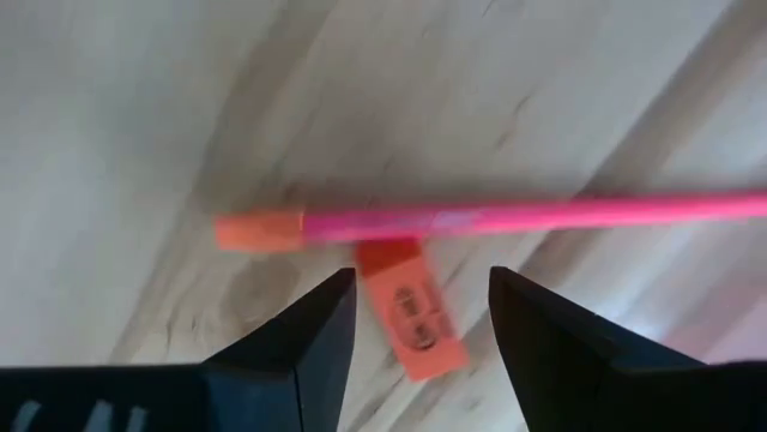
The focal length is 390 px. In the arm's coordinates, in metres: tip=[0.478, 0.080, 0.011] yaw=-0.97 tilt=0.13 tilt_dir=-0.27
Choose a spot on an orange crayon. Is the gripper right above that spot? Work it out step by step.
Orange crayon: at (409, 307)
Where the gripper would land: (422, 269)
Offset right in the picture ~ -0.003 m
Offset up in the picture ~ -0.014 m
Picture right, in the arm's axes = (cos(yaw), sin(yaw)) = (cos(-0.97), sin(-0.97)) = (0.565, -0.825)
Picture up, in the arm's axes = (-sin(yaw), cos(yaw)) = (0.825, 0.565)
Move = offset right * picture right + offset up * picture up = -0.003 * (0.565, -0.825) + (-0.014) * (0.825, 0.565) = (-0.013, -0.005) m
Target = tip + move = (0.478, 0.080) + (-0.013, -0.005) = (0.465, 0.075) m
Distance to move = sqrt((-0.013)**2 + (-0.005)**2) = 0.014 m
Lined up (within 0.02 m)? 0.014 < 0.02, so yes
